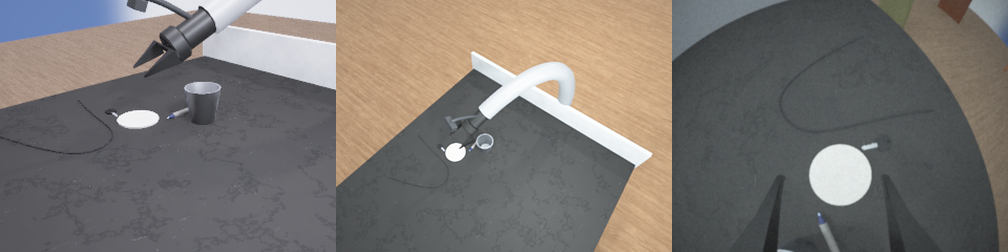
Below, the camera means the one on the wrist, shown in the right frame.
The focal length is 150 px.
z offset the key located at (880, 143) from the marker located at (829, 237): 0.064 m
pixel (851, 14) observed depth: 0.405 m
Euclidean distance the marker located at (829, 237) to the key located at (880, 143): 0.174 m
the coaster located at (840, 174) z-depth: 0.237 m
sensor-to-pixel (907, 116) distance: 0.278 m
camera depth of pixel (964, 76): 1.175 m
